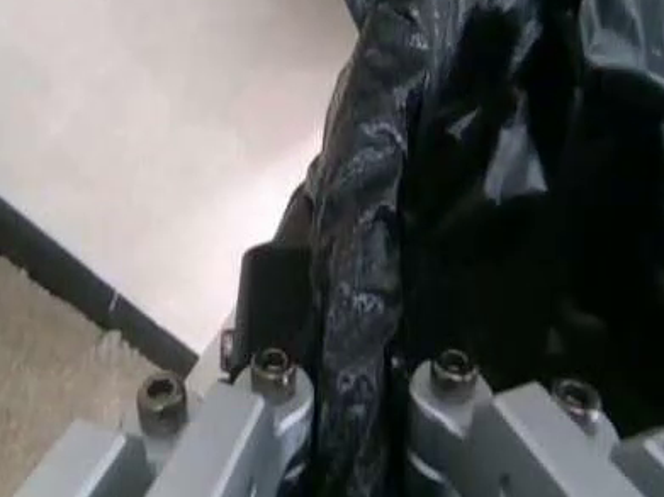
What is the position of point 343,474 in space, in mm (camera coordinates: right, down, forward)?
(2, 28, 90)

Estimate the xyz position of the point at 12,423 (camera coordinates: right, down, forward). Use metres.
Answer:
(-0.319, 0.131, 0.512)

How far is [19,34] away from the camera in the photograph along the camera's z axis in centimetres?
35.8

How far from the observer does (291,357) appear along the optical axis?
0.321ft

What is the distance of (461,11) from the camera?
13.0 centimetres

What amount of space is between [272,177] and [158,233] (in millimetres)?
135

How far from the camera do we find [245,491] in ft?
0.250

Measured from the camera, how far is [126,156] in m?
0.453

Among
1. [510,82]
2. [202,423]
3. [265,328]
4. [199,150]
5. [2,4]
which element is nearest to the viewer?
[202,423]

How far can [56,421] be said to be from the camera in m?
0.561

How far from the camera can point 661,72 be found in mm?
151

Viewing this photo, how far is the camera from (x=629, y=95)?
15.2cm

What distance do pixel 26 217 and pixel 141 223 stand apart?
0.112 m

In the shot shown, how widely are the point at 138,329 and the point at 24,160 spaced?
25.7 cm

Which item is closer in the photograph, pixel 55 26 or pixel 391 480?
pixel 391 480

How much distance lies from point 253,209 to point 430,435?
44.2 centimetres

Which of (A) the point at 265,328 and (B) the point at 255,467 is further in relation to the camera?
(A) the point at 265,328
